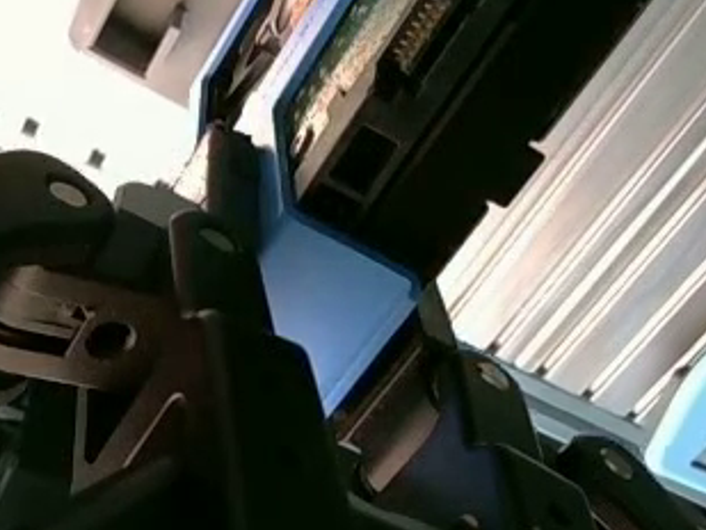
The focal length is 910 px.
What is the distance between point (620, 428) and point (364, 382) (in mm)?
537

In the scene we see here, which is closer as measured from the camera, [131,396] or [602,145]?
[131,396]

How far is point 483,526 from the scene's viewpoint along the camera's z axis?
99 mm

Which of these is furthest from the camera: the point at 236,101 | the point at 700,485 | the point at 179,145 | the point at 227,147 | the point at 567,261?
the point at 700,485

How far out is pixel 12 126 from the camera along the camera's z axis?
0.478m

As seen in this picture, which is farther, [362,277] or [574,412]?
[574,412]

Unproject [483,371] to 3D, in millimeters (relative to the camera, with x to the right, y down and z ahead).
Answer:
(18, 15, 130)

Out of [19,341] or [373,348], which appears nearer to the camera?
[19,341]

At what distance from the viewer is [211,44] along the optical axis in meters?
0.461

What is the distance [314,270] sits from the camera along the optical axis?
13.2cm

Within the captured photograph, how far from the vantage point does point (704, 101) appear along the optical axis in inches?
20.68

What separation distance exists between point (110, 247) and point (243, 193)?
3.6cm

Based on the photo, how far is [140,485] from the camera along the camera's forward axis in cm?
7.9

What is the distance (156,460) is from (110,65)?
38.3 centimetres

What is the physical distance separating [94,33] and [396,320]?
1.113 ft

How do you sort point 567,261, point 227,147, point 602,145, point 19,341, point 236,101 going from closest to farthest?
point 19,341, point 227,147, point 236,101, point 602,145, point 567,261

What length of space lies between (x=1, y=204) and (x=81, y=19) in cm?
38.0

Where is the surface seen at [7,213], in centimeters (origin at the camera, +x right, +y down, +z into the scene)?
(-3.8, -0.6, 9.6)

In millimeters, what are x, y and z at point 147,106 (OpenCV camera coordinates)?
(-111, -86, 483)

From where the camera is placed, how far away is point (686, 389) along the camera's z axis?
1.889 ft

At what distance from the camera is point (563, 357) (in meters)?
0.603

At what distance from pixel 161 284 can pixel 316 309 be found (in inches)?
1.26

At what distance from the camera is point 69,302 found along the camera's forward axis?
0.102 meters
